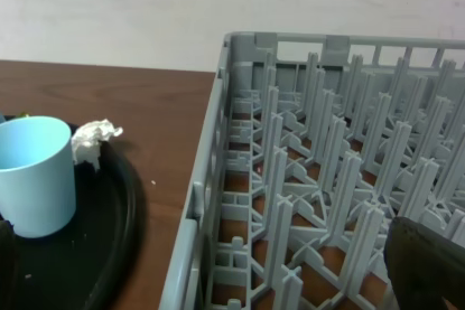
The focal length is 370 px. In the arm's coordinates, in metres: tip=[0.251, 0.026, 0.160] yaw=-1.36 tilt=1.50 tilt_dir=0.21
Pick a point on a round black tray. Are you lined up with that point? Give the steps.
Round black tray: at (75, 261)
Spot straight below the gripper: below the image
Offset right in the image ≈ -0.105 m
Offset up in the image ≈ 0.135 m
Image right, in the arm's axes = (cos(yaw), sin(yaw)) = (cos(-1.36), sin(-1.36)) = (0.209, -0.978)
Image up, in the arm's axes = (-sin(yaw), cos(yaw)) = (0.978, 0.209)
Move = offset right × image right + offset up × image up = -0.105 × (0.209, -0.978) + 0.135 × (0.978, 0.209) = (0.110, 0.131) m
New position = tip + move = (0.251, 0.026) + (0.110, 0.131) = (0.361, 0.157) m
Length of the move = √(0.110² + 0.131²) = 0.171 m
Lined up (within 0.02 m)? 0.171 ≥ 0.02, so no
